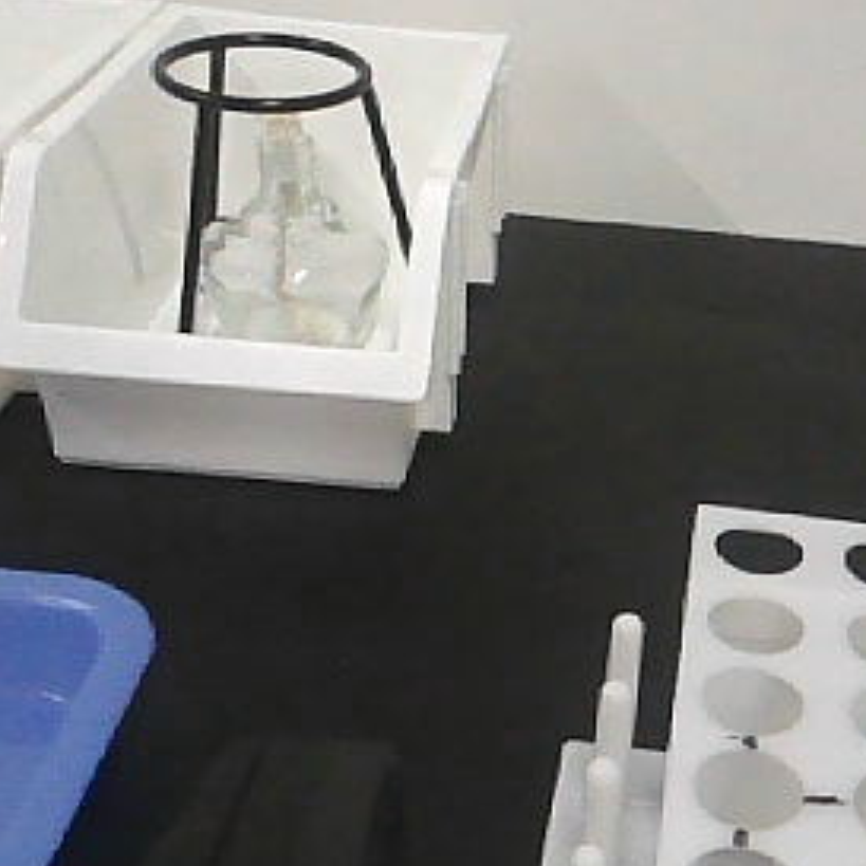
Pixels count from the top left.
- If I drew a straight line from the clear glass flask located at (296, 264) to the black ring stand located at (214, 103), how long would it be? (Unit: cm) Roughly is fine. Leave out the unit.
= 8
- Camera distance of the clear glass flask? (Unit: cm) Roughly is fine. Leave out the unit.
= 62
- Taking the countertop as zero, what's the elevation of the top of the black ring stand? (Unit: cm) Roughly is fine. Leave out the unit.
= 13
